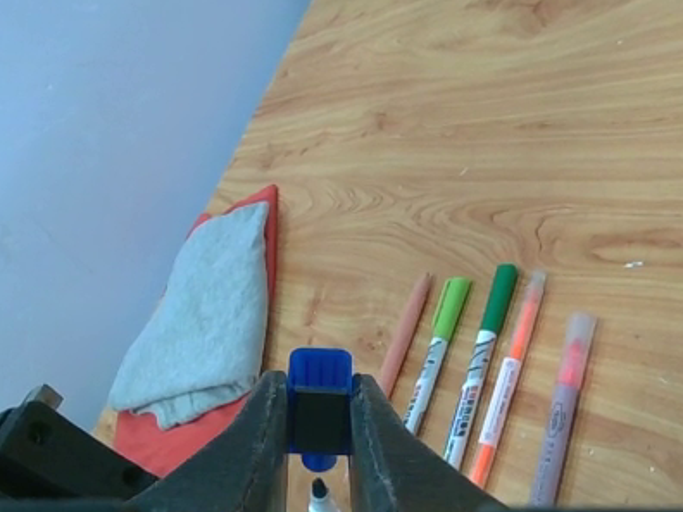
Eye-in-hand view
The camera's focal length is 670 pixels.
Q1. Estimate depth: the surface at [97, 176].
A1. Approximately 79.9 cm.

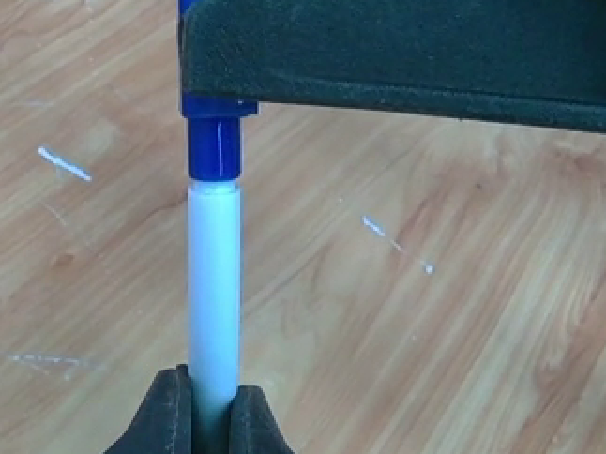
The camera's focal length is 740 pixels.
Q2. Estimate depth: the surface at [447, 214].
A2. Approximately 37.2 cm.

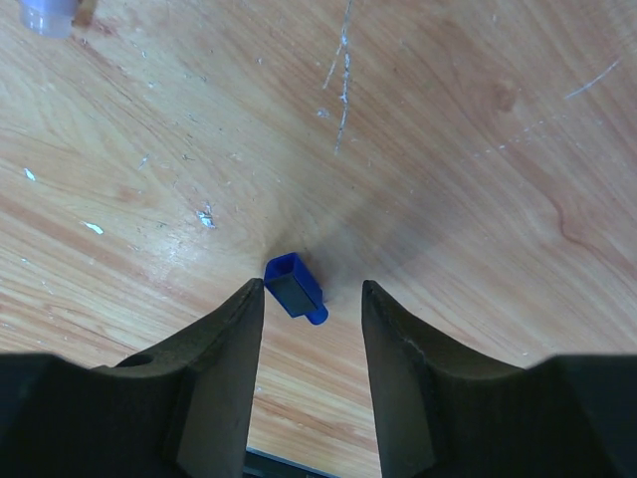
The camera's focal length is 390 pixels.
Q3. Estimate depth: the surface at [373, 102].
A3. Approximately 10.5 cm.

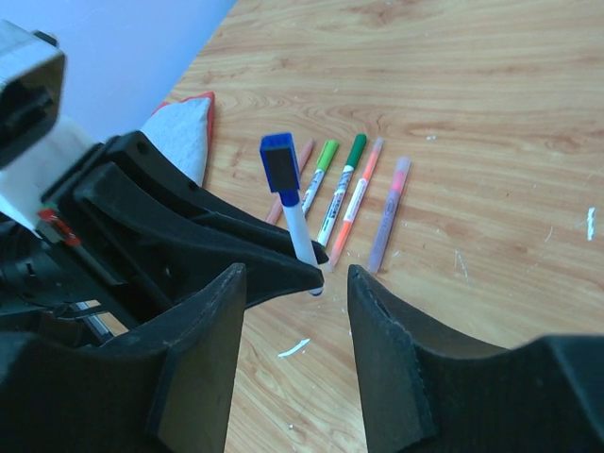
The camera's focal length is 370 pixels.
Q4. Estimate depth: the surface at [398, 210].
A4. Approximately 34.2 cm.

